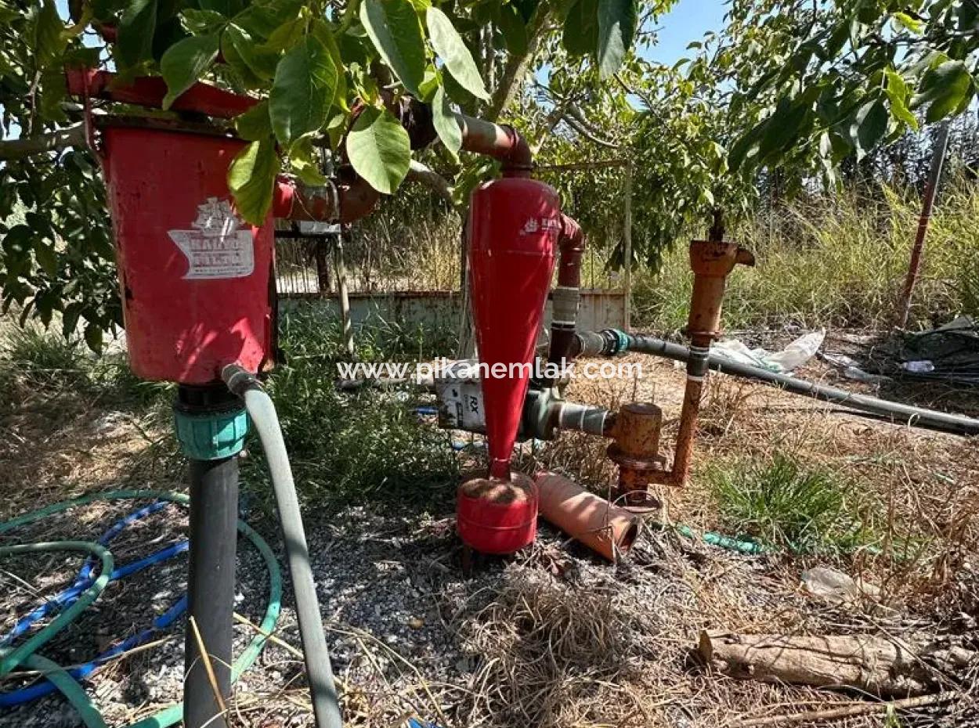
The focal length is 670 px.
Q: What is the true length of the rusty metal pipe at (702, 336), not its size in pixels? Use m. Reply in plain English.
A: close to 0.80 metres
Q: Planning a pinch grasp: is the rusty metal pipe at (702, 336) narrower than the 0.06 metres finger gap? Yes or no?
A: no
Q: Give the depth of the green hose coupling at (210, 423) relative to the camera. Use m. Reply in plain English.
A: Approximately 1.29 metres.
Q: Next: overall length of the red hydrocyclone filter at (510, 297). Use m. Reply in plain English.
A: Probably 0.81 metres.
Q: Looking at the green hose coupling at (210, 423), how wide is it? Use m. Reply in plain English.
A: Somewhere near 0.15 metres.
